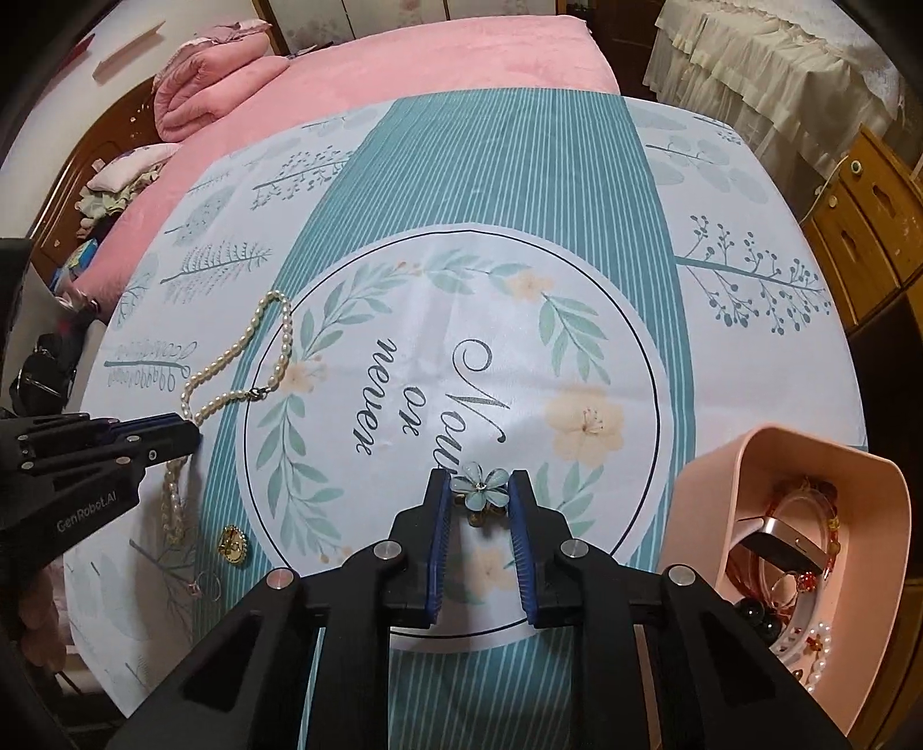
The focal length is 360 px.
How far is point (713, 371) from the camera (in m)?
0.136
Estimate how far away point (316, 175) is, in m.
0.226
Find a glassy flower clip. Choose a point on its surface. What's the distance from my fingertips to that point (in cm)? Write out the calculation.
Where the fingertips would meet: pixel (479, 494), depth: about 12.9 cm
Glassy flower clip: pixel (482, 493), depth: about 12.7 cm
Forward = object depth - fingertip depth = 12.7 - 12.9 = -0.2 cm
Right of the fingertips: about 0.1 cm
Down from the fingertips: about -0.1 cm
Total distance = sqrt(forward^2 + right^2 + down^2) = sqrt((-0.2)^2 + 0.1^2 + (-0.1)^2) = 0.2 cm
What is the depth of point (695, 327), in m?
0.144
